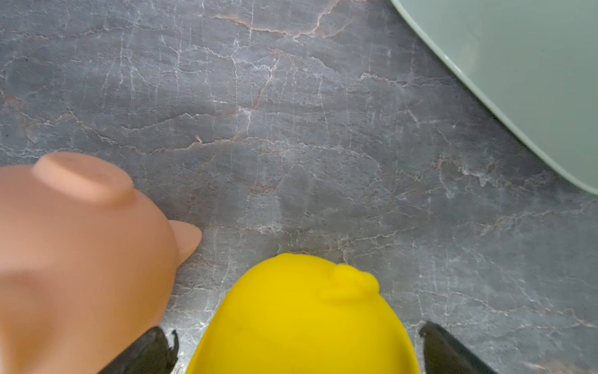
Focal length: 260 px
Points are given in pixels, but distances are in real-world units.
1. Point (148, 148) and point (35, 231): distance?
11.0 cm.
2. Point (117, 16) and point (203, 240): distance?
17.9 cm.
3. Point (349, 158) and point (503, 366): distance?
16.2 cm.
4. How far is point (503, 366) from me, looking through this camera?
17.0 cm.
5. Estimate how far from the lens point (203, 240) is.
18.2 cm.
